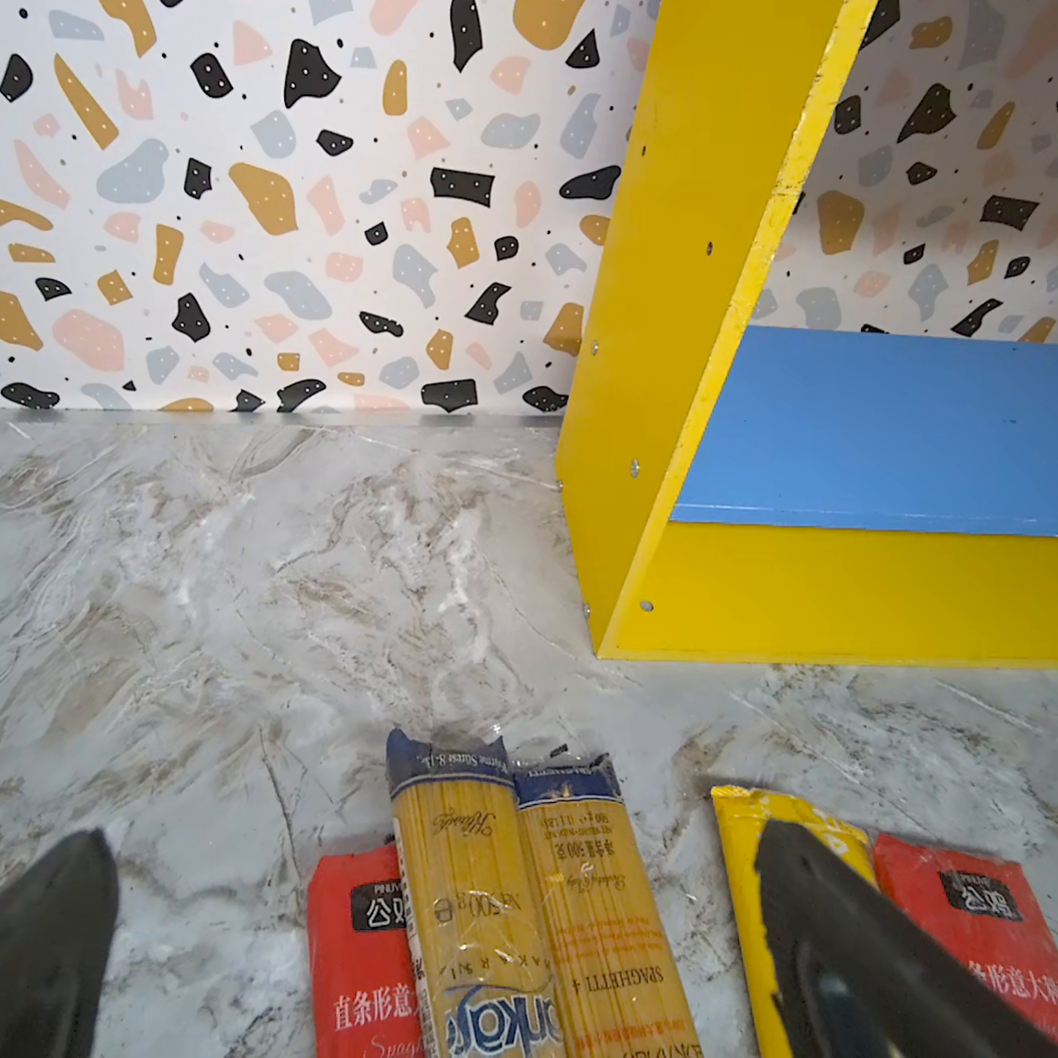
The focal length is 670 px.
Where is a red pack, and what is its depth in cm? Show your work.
Pixel: (356, 901)
Edges: (310, 961), (409, 950)
Apparent span = sqrt((409 - 310)^2 + (961 - 950)^2) = 100 px
True span: about 4.7 cm
Distance from the camera = focal length * true span / apparent span = 670 * 4.7 / 100 = 31.5 cm
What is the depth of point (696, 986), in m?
0.35
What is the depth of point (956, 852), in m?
0.38
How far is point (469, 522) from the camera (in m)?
0.56
